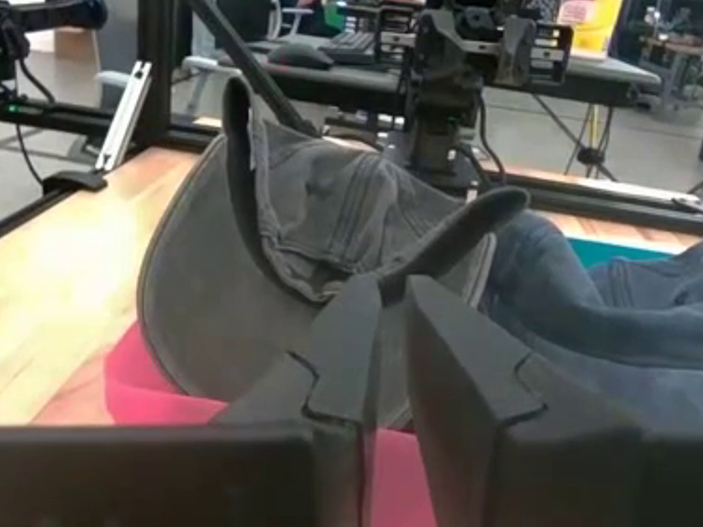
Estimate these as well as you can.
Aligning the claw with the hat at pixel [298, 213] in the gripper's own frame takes 3.6 cm left and 8.5 cm down.
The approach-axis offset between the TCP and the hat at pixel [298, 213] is 25.0 cm.
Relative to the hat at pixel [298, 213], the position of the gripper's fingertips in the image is lower.
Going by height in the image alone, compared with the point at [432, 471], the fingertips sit higher.
